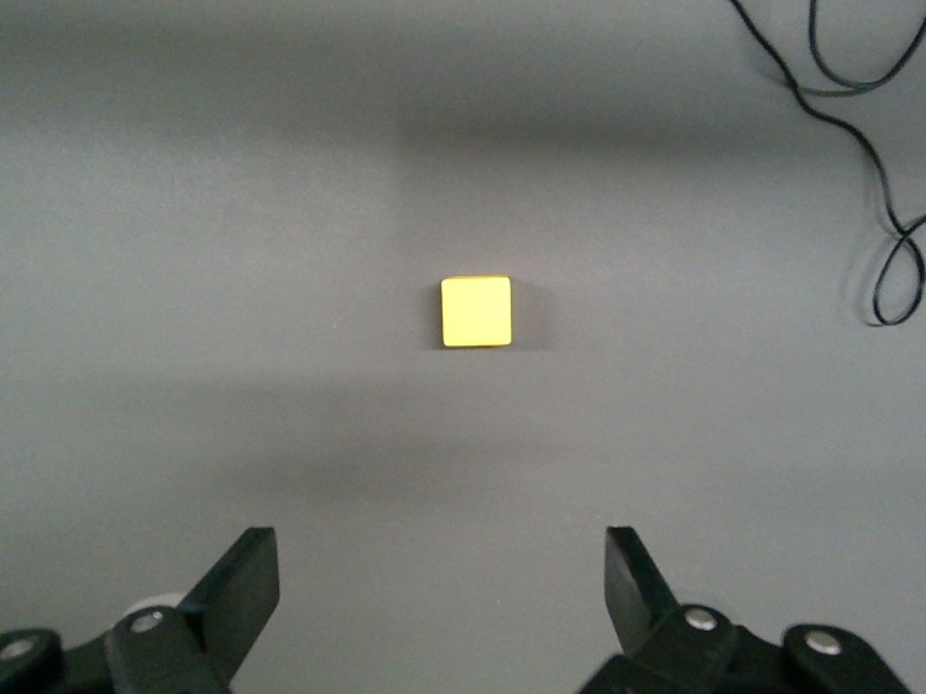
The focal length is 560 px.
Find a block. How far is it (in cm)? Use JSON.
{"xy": [473, 302], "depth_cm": 41.1}
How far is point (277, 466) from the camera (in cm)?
48.6
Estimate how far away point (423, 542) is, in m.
0.492
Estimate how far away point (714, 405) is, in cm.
46.6
